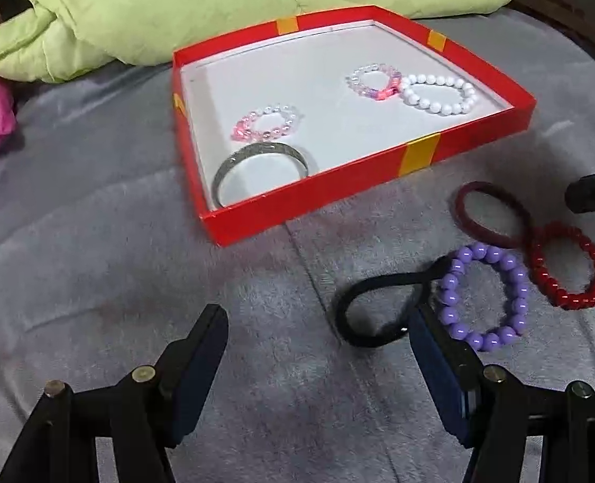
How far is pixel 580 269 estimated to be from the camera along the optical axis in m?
0.144

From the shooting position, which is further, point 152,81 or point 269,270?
point 152,81

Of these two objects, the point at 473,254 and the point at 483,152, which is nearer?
the point at 473,254

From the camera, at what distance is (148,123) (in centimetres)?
28.6

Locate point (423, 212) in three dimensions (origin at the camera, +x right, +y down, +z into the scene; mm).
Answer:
(75, -17, 182)

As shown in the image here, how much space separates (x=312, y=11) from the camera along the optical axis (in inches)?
13.62

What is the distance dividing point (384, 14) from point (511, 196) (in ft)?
0.981

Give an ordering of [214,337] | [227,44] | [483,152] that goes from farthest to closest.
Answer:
[227,44] → [483,152] → [214,337]

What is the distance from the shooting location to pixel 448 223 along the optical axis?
6.91 inches

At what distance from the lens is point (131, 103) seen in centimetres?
32.7

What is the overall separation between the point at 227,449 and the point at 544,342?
0.168 metres

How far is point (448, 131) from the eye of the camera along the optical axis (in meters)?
0.179

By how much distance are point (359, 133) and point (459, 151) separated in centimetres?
7.4

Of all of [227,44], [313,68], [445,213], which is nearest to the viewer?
[445,213]

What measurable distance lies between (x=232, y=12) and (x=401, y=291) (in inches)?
14.65

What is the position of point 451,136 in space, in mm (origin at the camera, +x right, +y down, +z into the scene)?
(98, -67, 183)

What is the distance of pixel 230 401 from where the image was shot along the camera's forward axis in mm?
139

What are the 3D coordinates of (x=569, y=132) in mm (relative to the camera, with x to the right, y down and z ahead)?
(252, -99, 209)

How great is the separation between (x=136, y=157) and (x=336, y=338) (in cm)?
22.7

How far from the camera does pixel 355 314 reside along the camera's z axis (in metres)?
0.156

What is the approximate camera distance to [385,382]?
0.447 ft

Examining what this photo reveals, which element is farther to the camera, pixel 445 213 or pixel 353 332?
pixel 445 213

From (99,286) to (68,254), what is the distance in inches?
2.04
